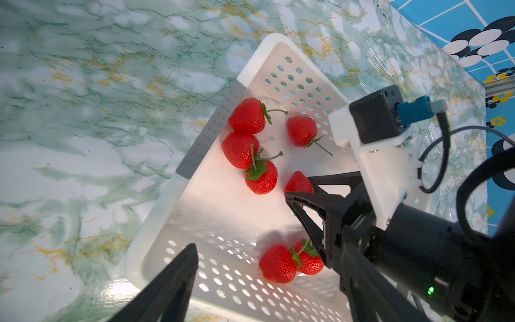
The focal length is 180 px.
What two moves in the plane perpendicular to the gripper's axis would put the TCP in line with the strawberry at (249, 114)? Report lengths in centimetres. left by 1.8; up by 3.1
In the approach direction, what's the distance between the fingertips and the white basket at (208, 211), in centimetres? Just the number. 9.5
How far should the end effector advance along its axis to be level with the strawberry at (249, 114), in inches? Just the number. 5.4
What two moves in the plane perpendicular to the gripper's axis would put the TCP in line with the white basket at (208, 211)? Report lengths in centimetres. left by 6.7; down by 6.5
